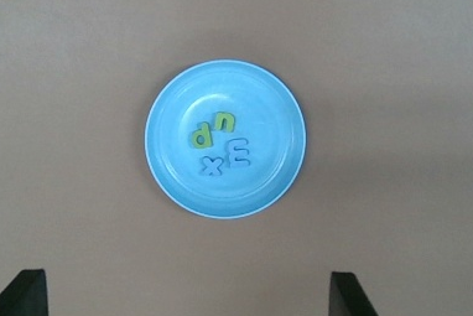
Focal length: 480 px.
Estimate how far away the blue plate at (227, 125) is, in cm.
60.0
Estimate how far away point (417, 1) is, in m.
0.611
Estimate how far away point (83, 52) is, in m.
0.601
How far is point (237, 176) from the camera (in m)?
0.622
